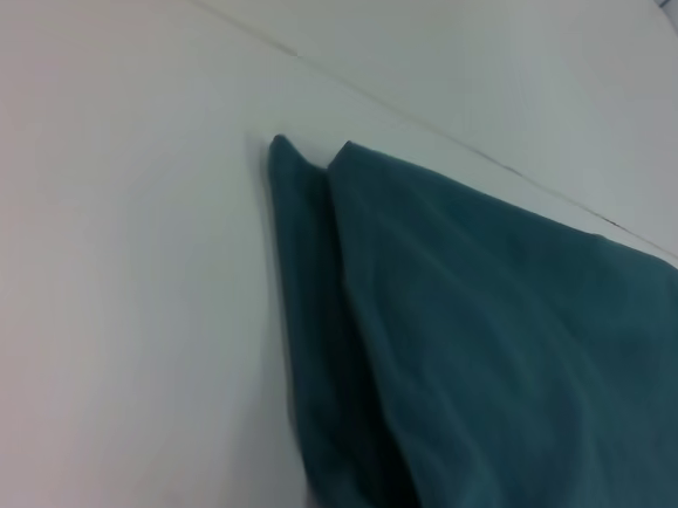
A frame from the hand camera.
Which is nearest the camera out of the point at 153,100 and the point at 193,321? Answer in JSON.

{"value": "point at 193,321"}

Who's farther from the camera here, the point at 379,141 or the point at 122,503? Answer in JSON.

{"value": "point at 379,141"}

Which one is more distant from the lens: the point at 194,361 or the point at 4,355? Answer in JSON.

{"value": "point at 194,361"}

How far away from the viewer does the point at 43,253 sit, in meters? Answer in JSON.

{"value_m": 0.213}

